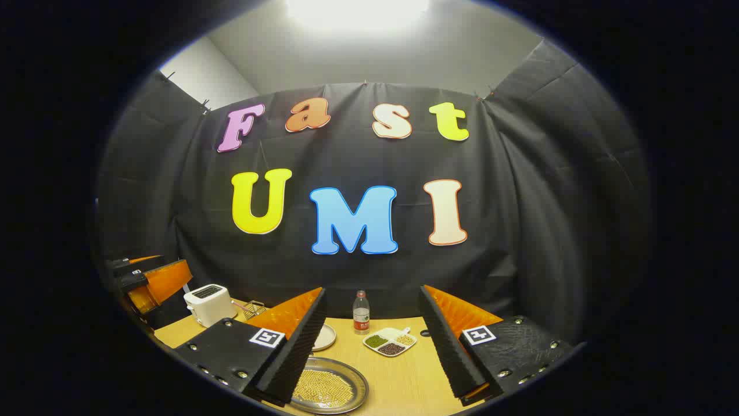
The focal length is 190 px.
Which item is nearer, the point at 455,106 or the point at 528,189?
the point at 528,189

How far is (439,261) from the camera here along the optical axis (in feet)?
2.268

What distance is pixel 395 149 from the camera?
0.768 metres

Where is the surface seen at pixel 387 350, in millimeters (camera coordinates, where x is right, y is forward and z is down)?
(58, 426, 514)

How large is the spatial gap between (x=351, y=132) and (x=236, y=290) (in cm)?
101.9

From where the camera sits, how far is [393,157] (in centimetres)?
76.1

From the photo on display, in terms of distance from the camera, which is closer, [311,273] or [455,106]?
[311,273]

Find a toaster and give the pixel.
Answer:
[210,304]

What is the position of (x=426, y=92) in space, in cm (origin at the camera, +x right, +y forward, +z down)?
(32.9, 84.9, -76.5)

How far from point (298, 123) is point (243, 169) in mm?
370

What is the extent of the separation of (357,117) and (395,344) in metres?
1.066

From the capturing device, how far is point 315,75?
1.069 meters

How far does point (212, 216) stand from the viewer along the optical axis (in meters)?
0.677

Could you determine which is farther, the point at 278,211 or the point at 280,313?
the point at 278,211

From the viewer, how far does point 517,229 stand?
0.650m

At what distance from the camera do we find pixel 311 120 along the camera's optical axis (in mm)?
783

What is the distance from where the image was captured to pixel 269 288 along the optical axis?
2.236 ft

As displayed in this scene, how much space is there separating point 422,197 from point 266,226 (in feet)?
2.182

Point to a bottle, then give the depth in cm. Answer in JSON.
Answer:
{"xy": [360, 312], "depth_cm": 55.8}

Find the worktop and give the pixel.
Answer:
[404, 383]
